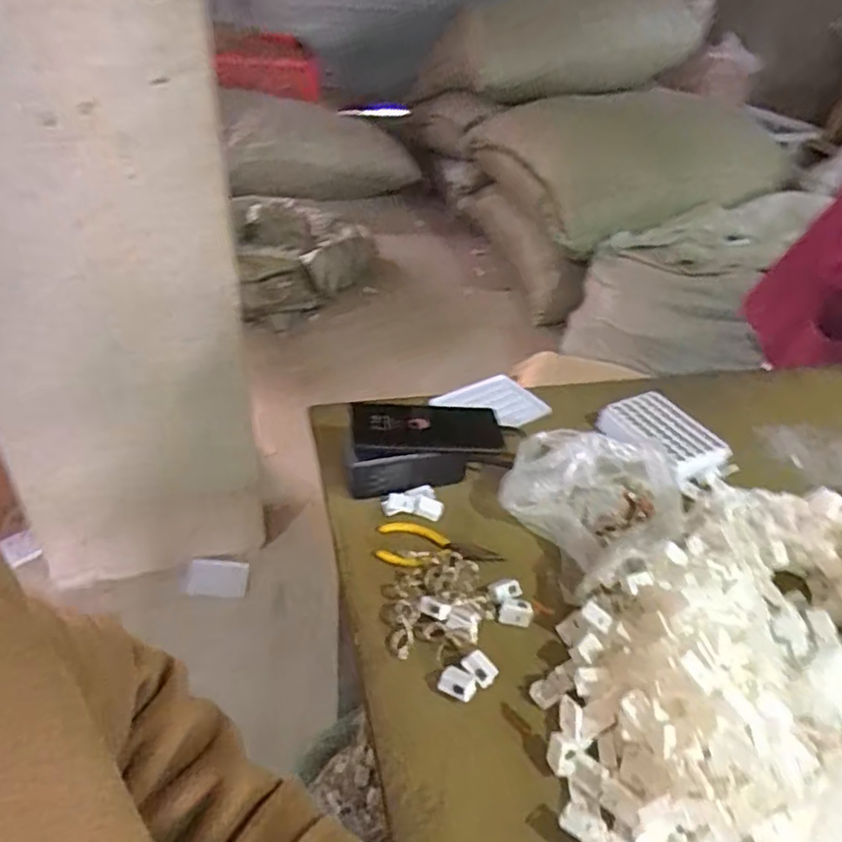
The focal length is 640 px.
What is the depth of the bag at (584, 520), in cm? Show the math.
Edge pixels: (530, 435), (622, 571)
Physical size ≈ 16.4 cm
Size in the image = √((622 - 530)² + (571 - 435)²) = 164 px
Distance = focal length · physical size / size in the image = 640 · 16.4 / 164 = 64.0 cm
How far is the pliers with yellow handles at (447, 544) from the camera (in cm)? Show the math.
Edge pixels: (382, 524), (504, 560)
Physical size ≈ 12.5 cm
Size in the image = √((504 - 382)² + (560 - 524)²) = 127 px
Distance = focal length · physical size / size in the image = 640 · 12.5 / 127 = 63.0 cm
